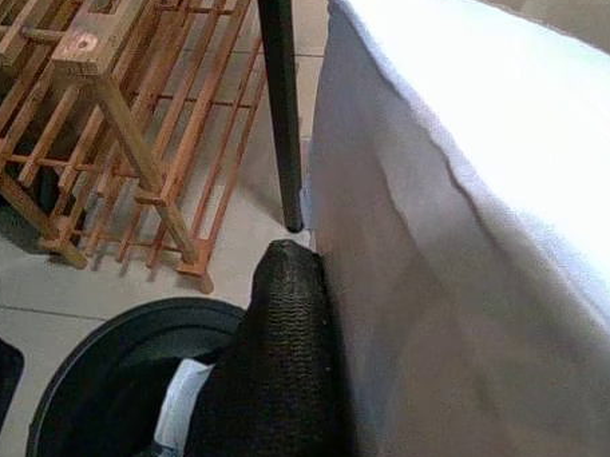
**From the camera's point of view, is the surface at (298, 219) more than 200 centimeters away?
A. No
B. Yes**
A. No

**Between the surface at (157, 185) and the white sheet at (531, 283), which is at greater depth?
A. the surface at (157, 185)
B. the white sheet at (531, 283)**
A. the surface at (157, 185)

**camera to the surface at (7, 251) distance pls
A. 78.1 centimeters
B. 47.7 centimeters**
A. 78.1 centimeters

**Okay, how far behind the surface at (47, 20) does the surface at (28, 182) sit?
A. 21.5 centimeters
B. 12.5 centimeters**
B. 12.5 centimeters

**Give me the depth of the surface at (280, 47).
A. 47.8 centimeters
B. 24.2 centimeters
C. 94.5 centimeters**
A. 47.8 centimeters

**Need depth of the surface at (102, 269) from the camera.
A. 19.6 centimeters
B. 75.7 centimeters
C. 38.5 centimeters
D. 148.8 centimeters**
B. 75.7 centimeters

